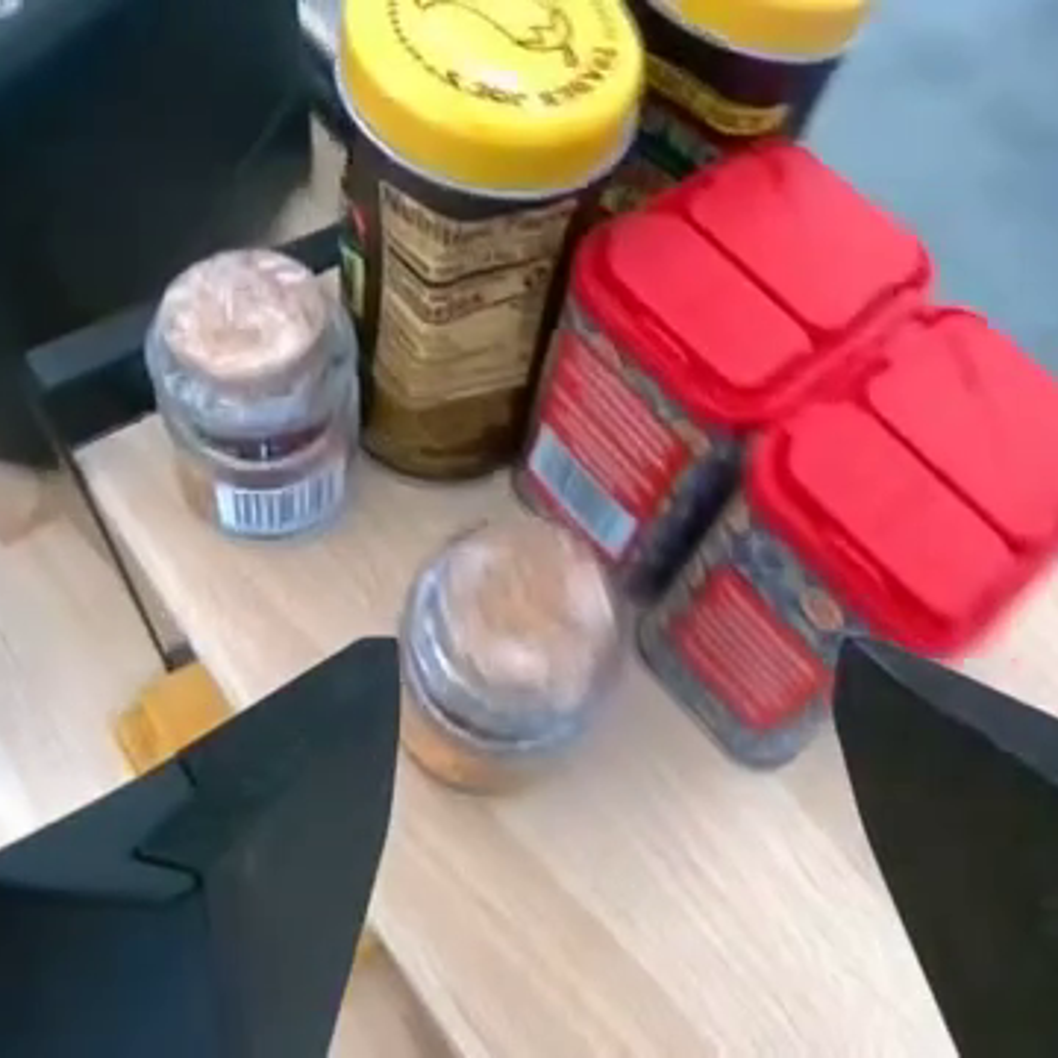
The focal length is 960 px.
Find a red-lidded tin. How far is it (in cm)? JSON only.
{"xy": [747, 289], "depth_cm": 16.9}
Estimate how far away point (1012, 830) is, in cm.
7.5
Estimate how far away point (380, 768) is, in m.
0.094
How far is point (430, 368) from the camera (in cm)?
19.2
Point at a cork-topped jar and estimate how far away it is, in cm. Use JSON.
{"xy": [251, 348], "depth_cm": 17.3}
